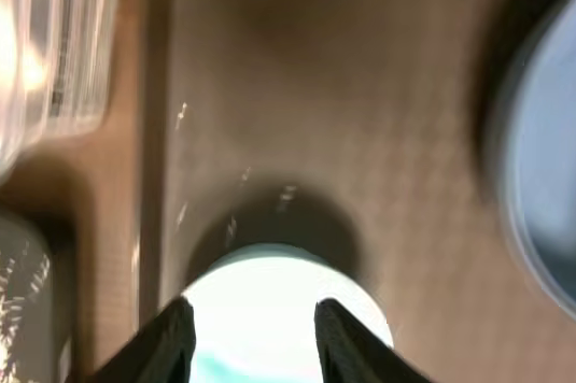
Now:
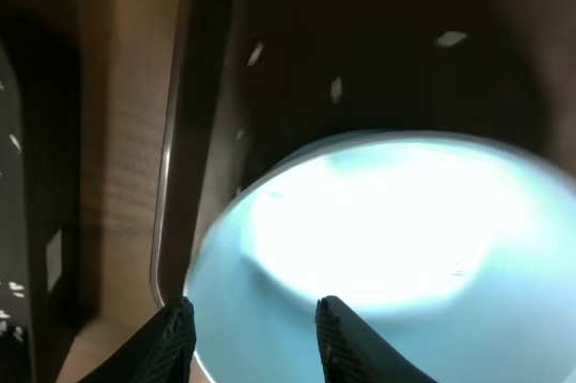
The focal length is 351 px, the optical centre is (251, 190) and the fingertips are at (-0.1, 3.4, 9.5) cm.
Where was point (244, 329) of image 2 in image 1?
out of view
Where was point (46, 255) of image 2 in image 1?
[60, 360]
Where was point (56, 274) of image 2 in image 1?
[66, 373]
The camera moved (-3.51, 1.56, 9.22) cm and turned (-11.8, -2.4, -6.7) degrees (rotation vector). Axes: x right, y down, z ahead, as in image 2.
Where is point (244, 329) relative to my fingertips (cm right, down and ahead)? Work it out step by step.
Same point in image 1: out of view, so can't triangulate
Estimated depth: about 13.9 cm
Right of the camera = (x - centre x) * depth / focal length = (244 - 251) * 13.9 / 351 = -0.3 cm
Down from the camera = (y - centre y) * depth / focal length = (329 - 190) * 13.9 / 351 = 5.5 cm
Offset = (right, down, depth) - fingertips = (-0.3, 5.5, 13.9) - (-0.1, 3.4, 9.5) = (-0.2, 2.1, 4.4) cm
Between the fingers? no
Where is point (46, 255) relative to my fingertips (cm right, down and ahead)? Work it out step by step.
Same point in image 1: (60, 360)
Lens distortion: small, but the parallax is too slight for a reliable depth
Estimated depth: about 13.0 cm
Right of the camera = (x - centre x) * depth / focal length = (46 - 251) * 13.0 / 351 = -7.6 cm
Down from the camera = (y - centre y) * depth / focal length = (255 - 190) * 13.0 / 351 = 2.4 cm
Offset = (right, down, depth) - fingertips = (-7.6, 2.4, 13.0) - (-0.1, 3.4, 9.5) = (-7.5, -1.0, 3.5) cm
Between the fingers? no
